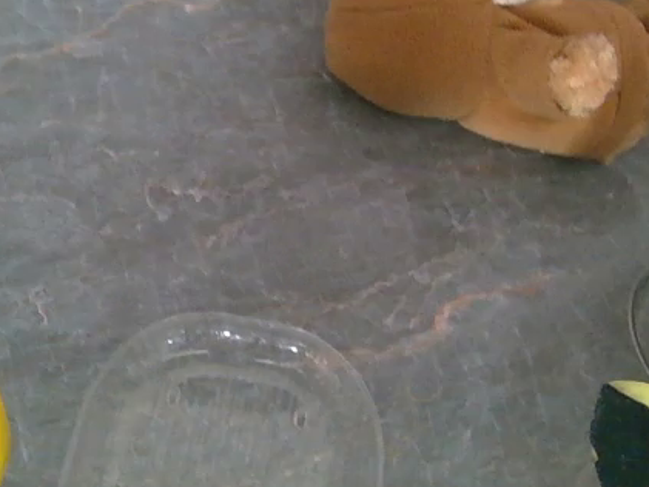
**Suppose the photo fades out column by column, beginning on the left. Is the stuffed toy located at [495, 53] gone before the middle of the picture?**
no

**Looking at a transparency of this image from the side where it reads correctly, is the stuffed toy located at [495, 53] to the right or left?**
right

